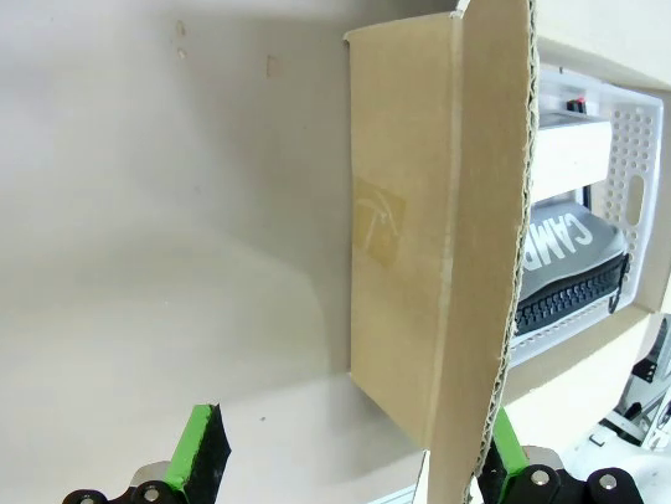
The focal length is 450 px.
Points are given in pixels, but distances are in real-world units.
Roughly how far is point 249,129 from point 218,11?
73mm

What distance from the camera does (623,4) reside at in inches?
8.97

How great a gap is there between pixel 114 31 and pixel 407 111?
16.1 cm

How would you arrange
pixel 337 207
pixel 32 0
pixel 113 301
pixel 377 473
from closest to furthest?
pixel 32 0 → pixel 113 301 → pixel 337 207 → pixel 377 473

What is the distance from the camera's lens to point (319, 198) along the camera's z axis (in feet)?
0.954

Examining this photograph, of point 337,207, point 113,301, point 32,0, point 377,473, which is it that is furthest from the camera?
point 377,473

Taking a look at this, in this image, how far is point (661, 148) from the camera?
376 millimetres

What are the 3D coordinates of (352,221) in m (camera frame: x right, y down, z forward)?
(0.012, -0.021, 0.308)

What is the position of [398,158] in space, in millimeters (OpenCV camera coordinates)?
(34, -50, 238)

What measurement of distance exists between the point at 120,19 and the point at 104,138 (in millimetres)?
66

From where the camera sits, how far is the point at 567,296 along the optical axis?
0.306 meters

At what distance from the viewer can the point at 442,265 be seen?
0.720 ft

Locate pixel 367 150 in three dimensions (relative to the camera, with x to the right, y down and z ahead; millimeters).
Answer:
(20, -61, 267)

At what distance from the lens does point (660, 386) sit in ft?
4.671

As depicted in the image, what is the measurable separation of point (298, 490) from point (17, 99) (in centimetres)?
37.5

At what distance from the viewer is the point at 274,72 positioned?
25.1cm

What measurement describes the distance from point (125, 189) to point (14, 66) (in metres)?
0.096

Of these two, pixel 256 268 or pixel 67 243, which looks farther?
pixel 256 268

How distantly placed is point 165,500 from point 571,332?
1.310ft

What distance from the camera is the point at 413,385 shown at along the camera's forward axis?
0.259 meters

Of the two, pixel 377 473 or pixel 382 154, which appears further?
pixel 377 473

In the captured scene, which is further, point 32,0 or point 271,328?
point 271,328

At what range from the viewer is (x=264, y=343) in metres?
0.304
